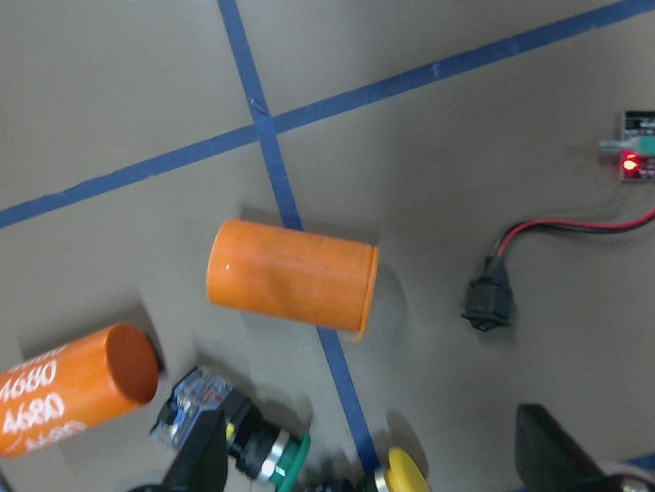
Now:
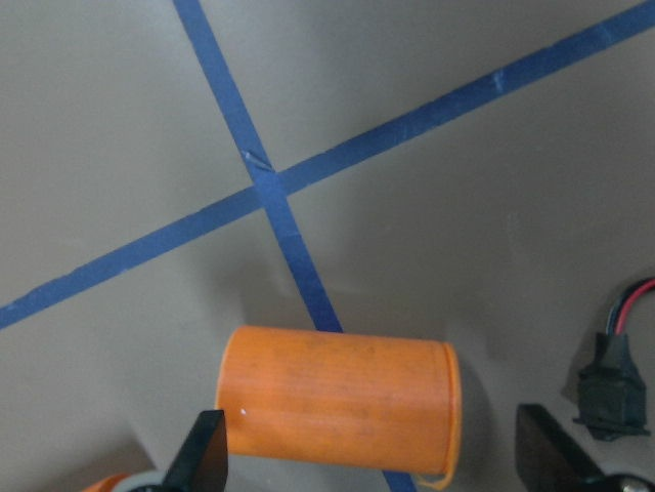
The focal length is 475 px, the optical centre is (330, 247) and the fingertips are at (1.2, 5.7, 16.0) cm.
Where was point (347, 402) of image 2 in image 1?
[298, 268]
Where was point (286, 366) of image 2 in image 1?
[260, 241]
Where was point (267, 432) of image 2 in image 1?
[241, 283]
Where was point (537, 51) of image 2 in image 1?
[465, 52]
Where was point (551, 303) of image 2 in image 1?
[456, 232]
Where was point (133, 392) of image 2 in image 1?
[145, 268]
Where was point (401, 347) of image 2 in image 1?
[341, 242]
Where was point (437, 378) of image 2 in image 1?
[361, 262]
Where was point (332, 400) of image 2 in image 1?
[288, 265]
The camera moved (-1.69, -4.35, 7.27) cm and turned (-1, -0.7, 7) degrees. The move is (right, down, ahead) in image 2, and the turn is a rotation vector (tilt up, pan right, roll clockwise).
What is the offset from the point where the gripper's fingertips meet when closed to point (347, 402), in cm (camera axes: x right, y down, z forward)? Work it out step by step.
Same point in image 1: (298, 268)
Lens distortion: small
Corrected for the turn = (298, 268) rotated by (1, 0.7, -7) degrees = (306, 263)
Disparity in y = 263 - 402 = -139 px
Pixels from centre = 263 - 247 = 16 px
Depth = (focal length * move down - pixels from centre * move ahead) / disparity = (475 * (-4.35) - 16 * 7.27) / (-139) = (-2066.25 - 116.32) / (-139) = -2182.57 / (-139) = 15.7 cm
Right of the camera = (x - centre x) * depth / focal length = (347 - 330) * 15.7 / 475 = 0.6 cm
Down from the camera = (y - centre y) * depth / focal length = (402 - 247) * 15.7 / 475 = 5.1 cm
From the fingertips = (right, down, depth) - fingertips = (0.6, 5.1, 15.7) - (1.2, 5.7, 16.0) = (-0.6, -0.6, -0.3) cm
Between the fingers? yes
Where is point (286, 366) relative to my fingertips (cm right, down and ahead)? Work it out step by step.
Same point in image 1: (260, 241)
Lens distortion: small
Corrected for the turn = (260, 241) rotated by (1, 0.7, -7) degrees = (265, 241)
Disparity in y = 241 - 366 = -125 px
Pixels from centre = 241 - 247 = -6 px
Depth = (focal length * move down - pixels from centre * move ahead) / disparity = (475 * (-4.35) - (-6) * 7.27) / (-125) = (-2066.25 - (-43.62)) / (-125) = -2022.63 / (-125) = 16.2 cm
Right of the camera = (x - centre x) * depth / focal length = (286 - 330) * 16.2 / 475 = -1.5 cm
Down from the camera = (y - centre y) * depth / focal length = (366 - 247) * 16.2 / 475 = 4.1 cm
From the fingertips = (right, down, depth) - fingertips = (-1.5, 4.1, 16.2) - (1.2, 5.7, 16.0) = (-2.7, -1.6, 0.2) cm
Between the fingers? maybe
